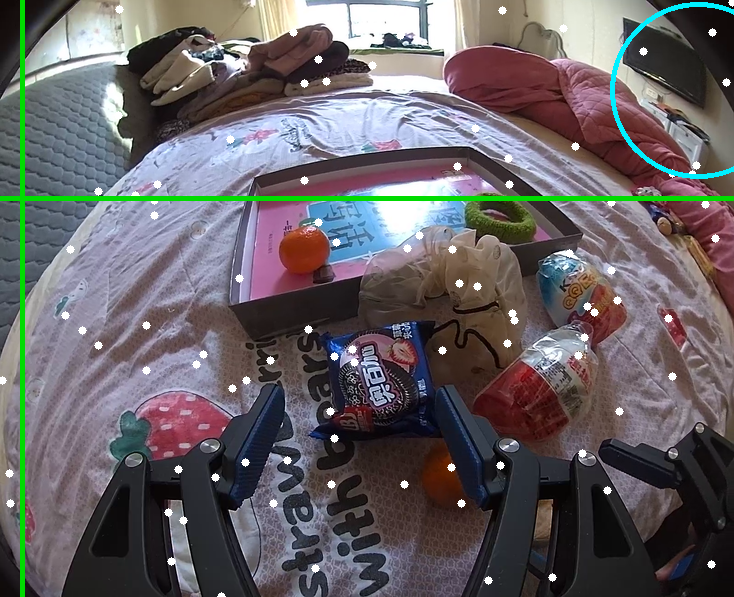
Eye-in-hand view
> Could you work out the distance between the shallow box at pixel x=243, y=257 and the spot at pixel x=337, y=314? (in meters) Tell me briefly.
Approximately 0.101 m.
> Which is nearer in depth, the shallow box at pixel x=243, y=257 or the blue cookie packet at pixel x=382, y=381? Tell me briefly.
Looks like the blue cookie packet.
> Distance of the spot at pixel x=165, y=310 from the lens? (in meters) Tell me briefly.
Roughly 0.213 m.
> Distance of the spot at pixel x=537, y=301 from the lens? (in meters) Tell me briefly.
It's roughly 0.191 m from the lens.
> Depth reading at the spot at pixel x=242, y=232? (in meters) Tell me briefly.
It's roughly 0.237 m from the lens.
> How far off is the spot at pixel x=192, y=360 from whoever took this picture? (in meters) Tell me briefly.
I'd say 0.185 m.
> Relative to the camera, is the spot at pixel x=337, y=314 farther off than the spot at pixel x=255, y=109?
No.
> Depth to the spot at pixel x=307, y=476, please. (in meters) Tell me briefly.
Looks like 0.132 m.
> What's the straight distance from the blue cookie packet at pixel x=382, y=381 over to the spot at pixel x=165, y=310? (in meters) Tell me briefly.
~0.208 m
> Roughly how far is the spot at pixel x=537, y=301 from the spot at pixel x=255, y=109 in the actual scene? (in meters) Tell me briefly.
Approximately 0.908 m.
